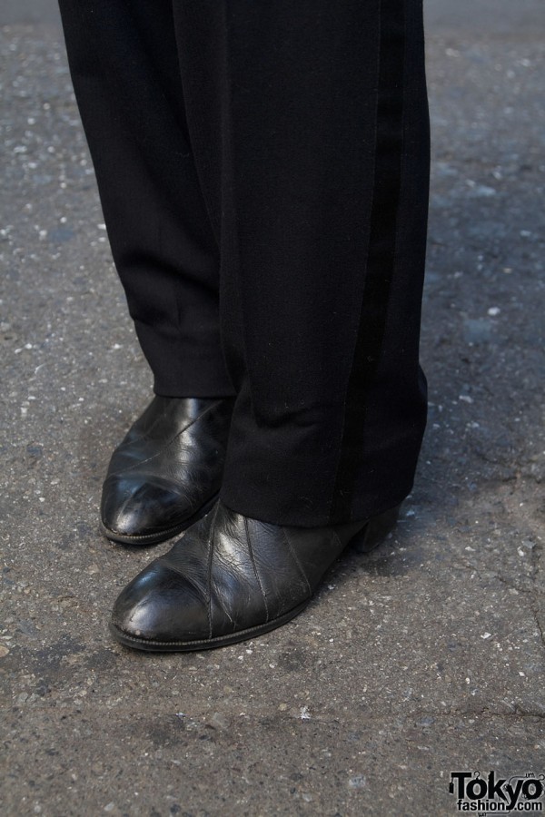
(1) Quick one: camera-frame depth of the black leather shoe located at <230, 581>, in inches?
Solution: It's about 45.3 in away.
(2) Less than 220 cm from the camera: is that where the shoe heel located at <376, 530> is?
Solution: yes
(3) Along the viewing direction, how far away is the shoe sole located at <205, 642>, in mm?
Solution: Depth: 1139 mm.
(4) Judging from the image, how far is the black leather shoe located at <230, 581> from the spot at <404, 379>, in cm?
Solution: The distance is about 21.2 cm.
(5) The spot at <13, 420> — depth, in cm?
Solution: Approximately 140.4 cm.
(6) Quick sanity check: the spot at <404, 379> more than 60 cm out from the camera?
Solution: yes
